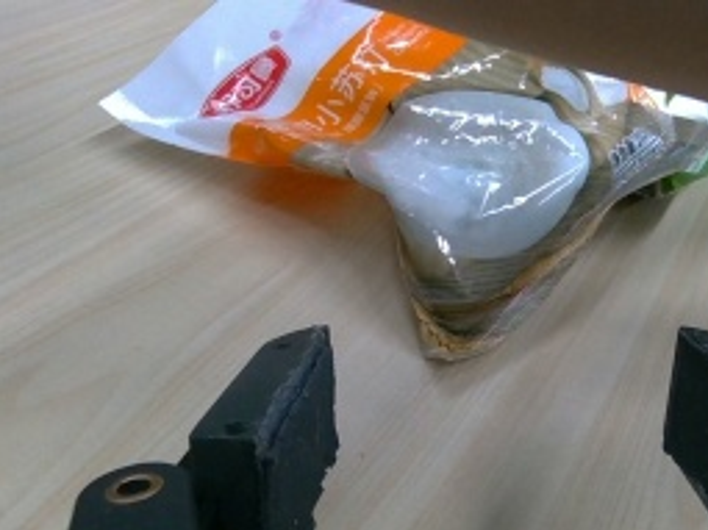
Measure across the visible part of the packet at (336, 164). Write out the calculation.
Real size ≈ 20.5 cm
Edges: (105, 99), (589, 235)
Size in the image = sqrt((589 - 105)^2 + (235 - 99)^2) = 503 px
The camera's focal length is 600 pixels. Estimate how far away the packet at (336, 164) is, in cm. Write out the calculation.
Depth = focal length * real size / size in the image = 600 * 20.5 / 503 = 24.5 cm
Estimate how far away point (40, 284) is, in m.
0.202
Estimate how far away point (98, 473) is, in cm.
16.1
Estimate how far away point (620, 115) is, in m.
0.241
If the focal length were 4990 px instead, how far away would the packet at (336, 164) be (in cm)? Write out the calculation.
Depth = focal length * real size / size in the image = 4990 * 20.5 / 503 = 203.4 cm
